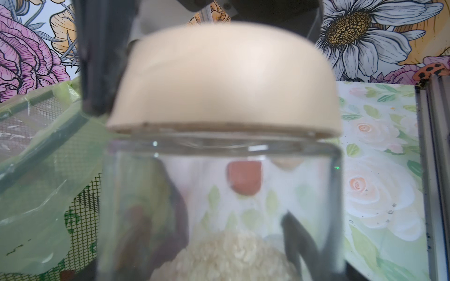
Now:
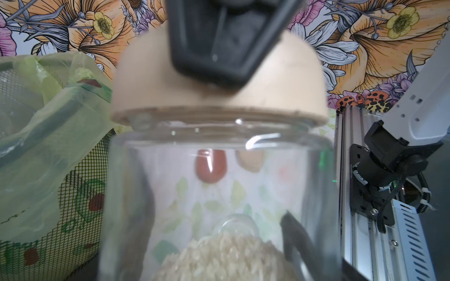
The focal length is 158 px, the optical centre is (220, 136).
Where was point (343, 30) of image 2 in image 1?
out of view
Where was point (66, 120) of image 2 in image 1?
[69, 137]
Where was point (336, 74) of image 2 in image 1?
[409, 37]
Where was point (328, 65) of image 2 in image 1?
[393, 28]
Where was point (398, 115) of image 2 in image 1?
out of view
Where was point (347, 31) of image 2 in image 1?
out of view
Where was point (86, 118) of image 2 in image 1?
[93, 133]
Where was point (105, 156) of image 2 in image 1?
hidden
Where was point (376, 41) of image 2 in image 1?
out of view
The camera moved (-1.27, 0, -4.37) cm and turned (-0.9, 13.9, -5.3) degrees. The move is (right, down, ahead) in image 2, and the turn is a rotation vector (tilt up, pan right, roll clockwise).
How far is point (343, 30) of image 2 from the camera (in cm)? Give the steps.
In image 1: out of view, so can't triangulate
Estimated depth ≈ 48.3 cm
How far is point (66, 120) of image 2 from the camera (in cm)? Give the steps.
In image 1: (69, 137)
Lens distortion: small
Without the rotation = (69, 137) rotated by (0.9, -13.9, 5.3) degrees = (-28, 113)
Shift in x = -28 − 66 = -94 px
Pixels from centre = -28 − 220 = -248 px
Depth = (focal length × move right − pixels from centre × move ahead) ÷ shift = (158 × (-1.27) − (-248) × (-4.37)) ÷ (-94) = (-200.66 − 1083.76) ÷ (-94) = -1284.42 ÷ (-94) = 13.7 cm
